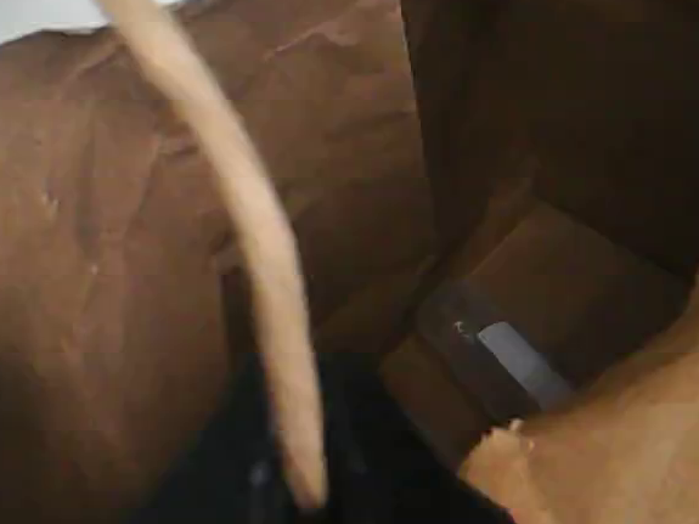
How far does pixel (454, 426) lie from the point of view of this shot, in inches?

Roughly 15.0 inches.

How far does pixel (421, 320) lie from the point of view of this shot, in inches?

Roughly 15.6 inches.

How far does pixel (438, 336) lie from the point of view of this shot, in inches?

Roughly 15.5 inches.

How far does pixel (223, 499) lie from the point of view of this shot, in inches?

Roughly 3.3 inches.

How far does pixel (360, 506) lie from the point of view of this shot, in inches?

Roughly 3.4 inches.

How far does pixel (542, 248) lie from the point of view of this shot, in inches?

Roughly 15.6 inches.

